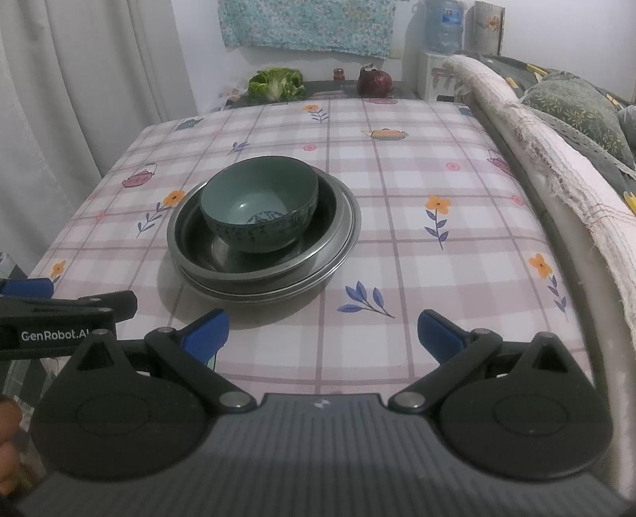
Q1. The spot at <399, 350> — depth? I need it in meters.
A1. 0.225 meters

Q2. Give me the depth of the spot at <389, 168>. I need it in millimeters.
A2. 403 millimeters

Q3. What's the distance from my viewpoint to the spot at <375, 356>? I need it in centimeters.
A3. 22.3 centimeters

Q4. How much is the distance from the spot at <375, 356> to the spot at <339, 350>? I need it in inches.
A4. 1.2 inches

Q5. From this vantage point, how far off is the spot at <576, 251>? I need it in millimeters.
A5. 262 millimeters

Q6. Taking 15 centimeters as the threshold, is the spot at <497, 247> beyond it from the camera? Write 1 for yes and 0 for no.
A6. 1

